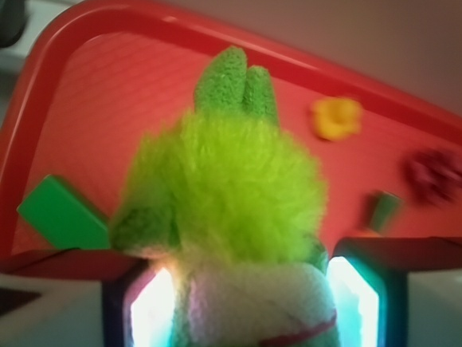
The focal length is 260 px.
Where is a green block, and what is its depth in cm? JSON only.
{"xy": [69, 222], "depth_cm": 15.1}
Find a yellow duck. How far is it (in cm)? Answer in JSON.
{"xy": [337, 116], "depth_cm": 19.9}
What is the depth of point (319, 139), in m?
0.209
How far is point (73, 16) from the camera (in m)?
0.164
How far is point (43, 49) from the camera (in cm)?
15.6
